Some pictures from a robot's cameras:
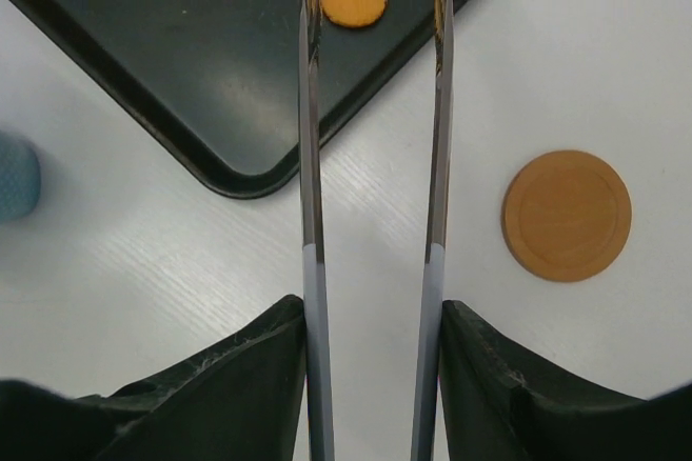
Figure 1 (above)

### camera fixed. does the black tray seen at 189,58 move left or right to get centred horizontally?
right

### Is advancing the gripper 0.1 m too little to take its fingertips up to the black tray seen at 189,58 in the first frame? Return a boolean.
true

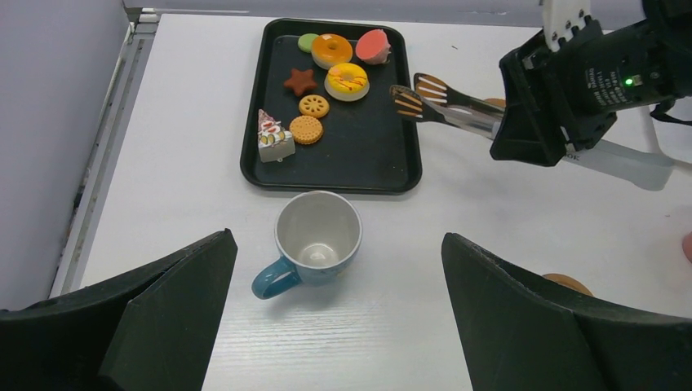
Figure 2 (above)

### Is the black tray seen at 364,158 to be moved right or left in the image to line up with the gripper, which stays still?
left

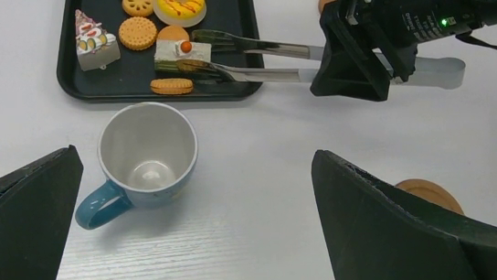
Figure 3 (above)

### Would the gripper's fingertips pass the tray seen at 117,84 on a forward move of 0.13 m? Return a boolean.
false

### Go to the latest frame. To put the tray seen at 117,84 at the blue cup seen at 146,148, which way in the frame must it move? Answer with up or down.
down

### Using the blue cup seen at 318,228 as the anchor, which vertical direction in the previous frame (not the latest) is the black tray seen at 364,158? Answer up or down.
up

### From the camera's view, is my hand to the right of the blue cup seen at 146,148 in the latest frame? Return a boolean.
true

